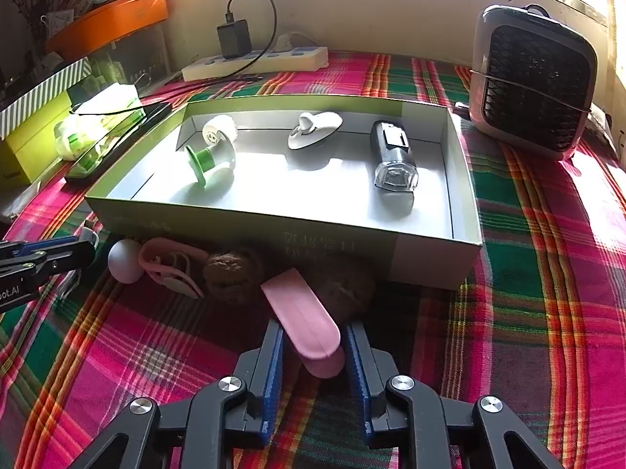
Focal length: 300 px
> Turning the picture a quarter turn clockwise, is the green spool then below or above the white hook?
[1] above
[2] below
1
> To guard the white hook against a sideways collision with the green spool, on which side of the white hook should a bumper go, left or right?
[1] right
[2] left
2
